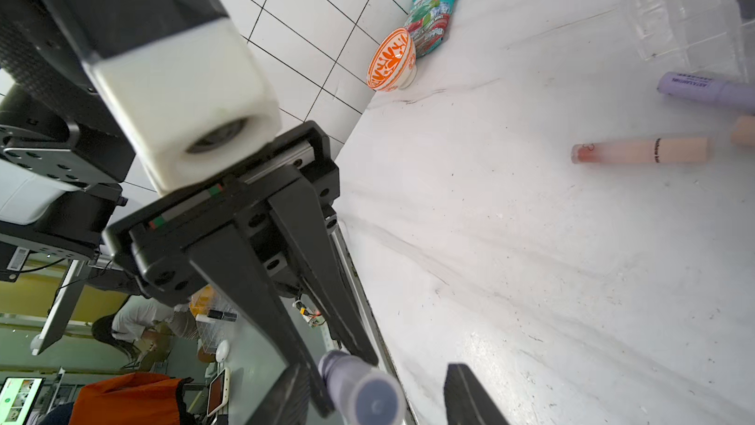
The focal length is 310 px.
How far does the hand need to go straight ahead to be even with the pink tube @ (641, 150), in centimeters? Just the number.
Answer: 18.9
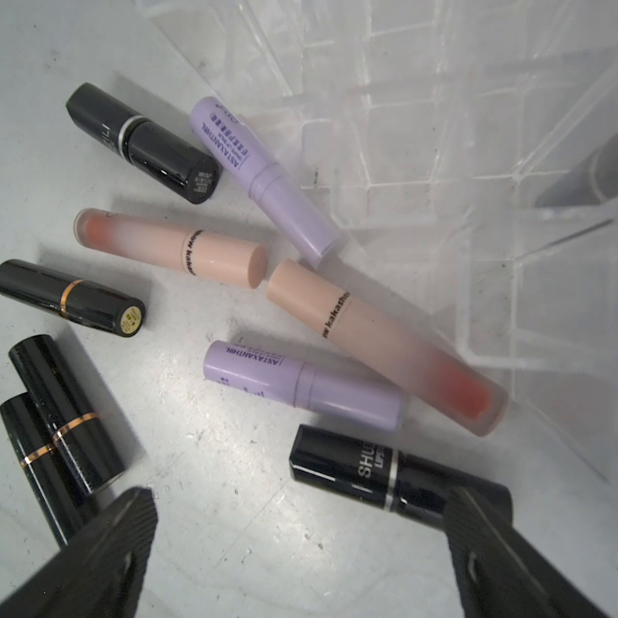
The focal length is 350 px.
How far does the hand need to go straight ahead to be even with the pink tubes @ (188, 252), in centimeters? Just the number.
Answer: 7.7
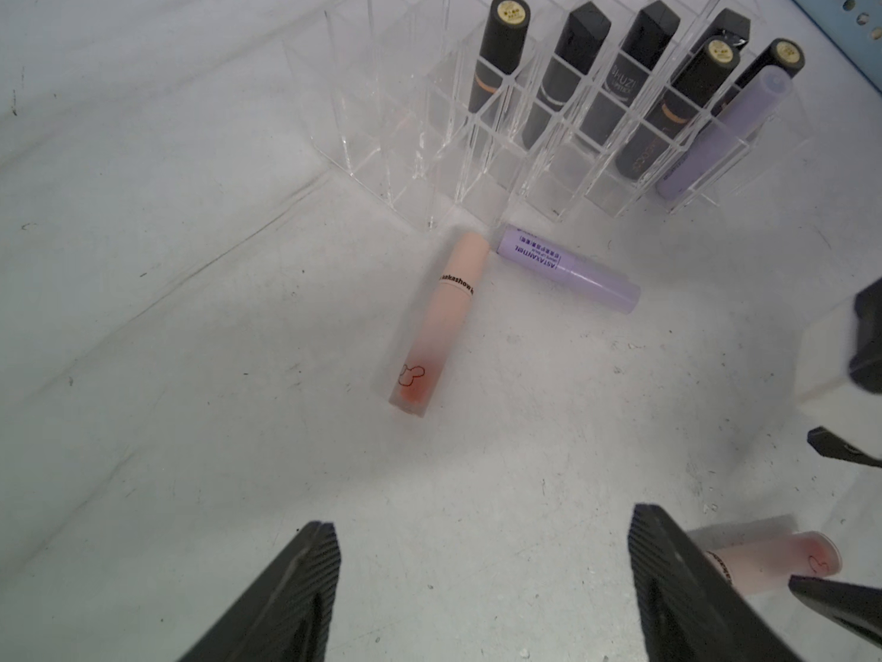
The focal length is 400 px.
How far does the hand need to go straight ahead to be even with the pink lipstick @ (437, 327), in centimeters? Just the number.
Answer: 10.8
